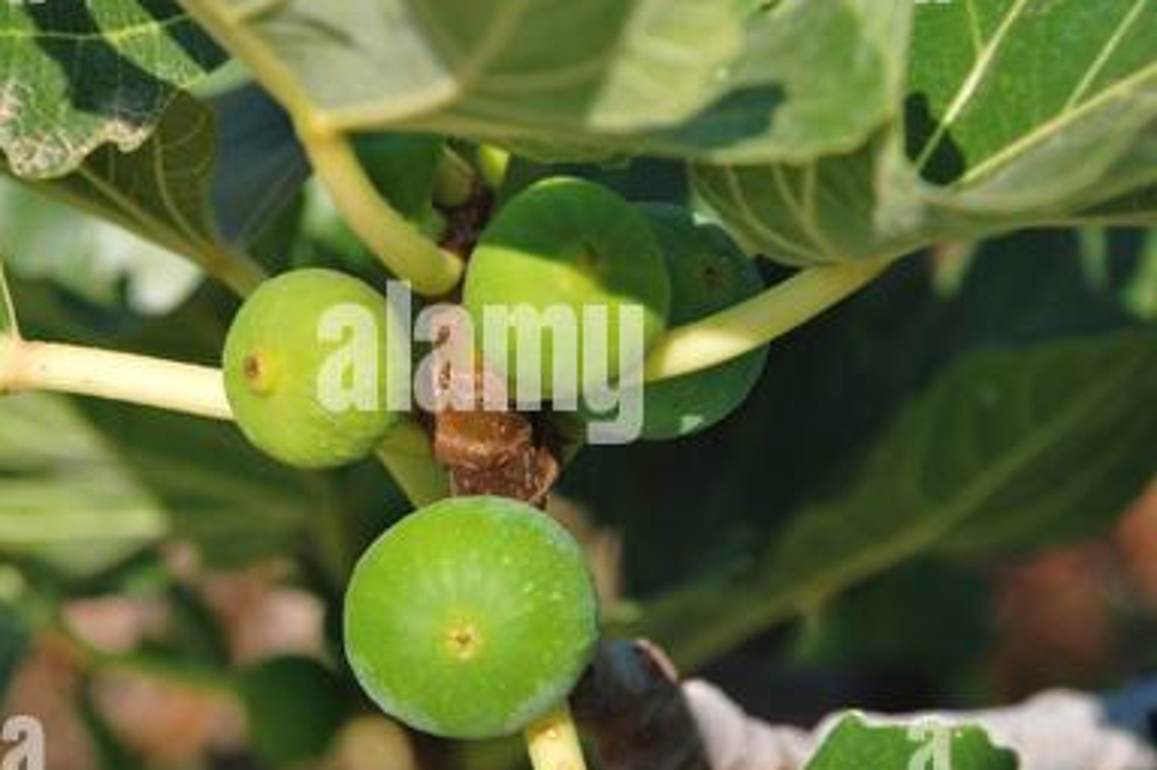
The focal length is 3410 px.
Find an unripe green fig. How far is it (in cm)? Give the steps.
Position in the image: (469, 617)
Endpoints: (351, 665), (587, 572)
Size in pixels = √((587 - 351)² + (665 - 572)²) = 254 px
True size ≈ 3.8 cm
Distance = focal length × true size / size in pixels = 3410 × 3.8 / 254 = 51.0 cm
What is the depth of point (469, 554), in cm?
50.9
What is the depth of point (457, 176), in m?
0.565
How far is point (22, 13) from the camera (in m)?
0.538
